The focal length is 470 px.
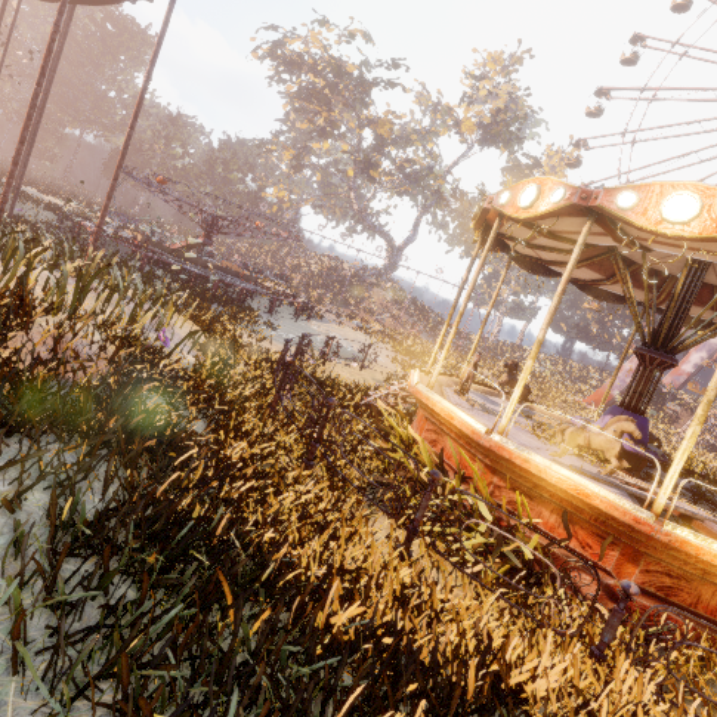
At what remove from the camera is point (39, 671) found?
2.13m

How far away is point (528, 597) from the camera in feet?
22.3

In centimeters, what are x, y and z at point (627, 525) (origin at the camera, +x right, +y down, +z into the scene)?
(309, 191, 608)

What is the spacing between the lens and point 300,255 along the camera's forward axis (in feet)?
196

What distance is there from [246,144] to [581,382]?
61.4 meters

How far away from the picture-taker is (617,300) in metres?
12.8

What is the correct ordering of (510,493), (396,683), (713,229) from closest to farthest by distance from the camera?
(396,683) < (713,229) < (510,493)

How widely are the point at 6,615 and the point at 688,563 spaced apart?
673cm

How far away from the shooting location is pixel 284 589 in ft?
12.0

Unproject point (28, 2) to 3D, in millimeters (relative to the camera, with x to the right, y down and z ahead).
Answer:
(-53094, -57375, 66374)

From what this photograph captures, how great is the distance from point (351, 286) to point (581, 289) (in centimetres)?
3994

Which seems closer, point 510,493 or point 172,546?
point 172,546

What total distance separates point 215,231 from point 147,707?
981 inches

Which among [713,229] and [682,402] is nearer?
[713,229]

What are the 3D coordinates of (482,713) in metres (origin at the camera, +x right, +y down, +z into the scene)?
(0.70, 2.04, 3.04)

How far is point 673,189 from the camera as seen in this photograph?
19.3ft

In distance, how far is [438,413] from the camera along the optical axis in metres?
8.15

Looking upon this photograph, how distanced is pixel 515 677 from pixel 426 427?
5.17 m

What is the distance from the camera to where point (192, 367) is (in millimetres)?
8686

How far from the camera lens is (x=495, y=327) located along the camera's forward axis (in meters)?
80.3

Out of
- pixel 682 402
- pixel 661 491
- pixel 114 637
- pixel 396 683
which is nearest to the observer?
pixel 114 637

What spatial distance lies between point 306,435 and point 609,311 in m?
64.8

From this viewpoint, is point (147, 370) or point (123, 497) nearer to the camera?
point (123, 497)
